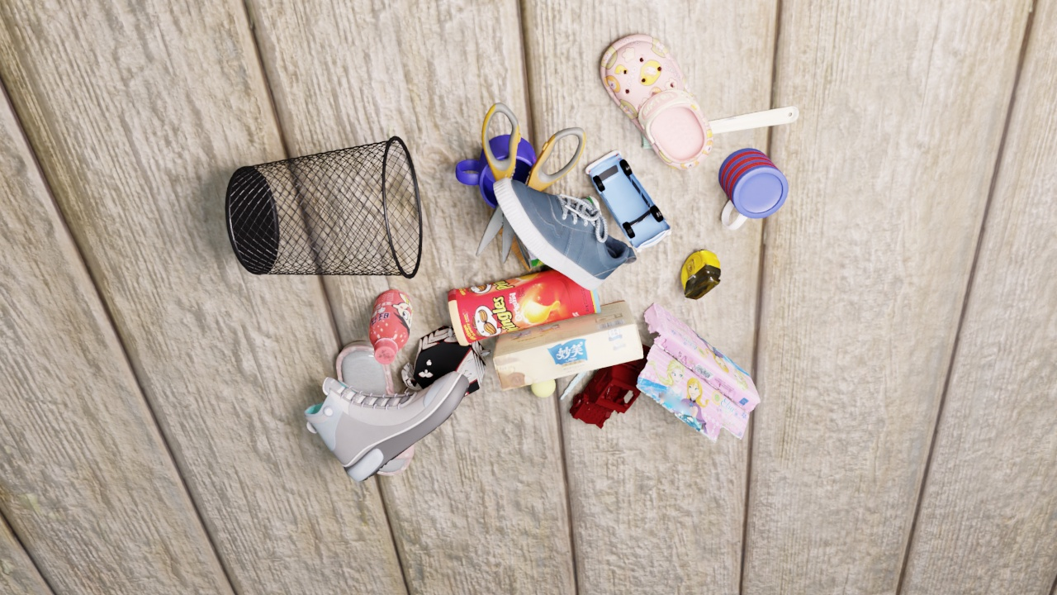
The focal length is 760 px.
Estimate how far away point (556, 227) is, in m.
0.92
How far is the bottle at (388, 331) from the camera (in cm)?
110.7
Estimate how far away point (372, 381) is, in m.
1.21
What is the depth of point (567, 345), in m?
1.09
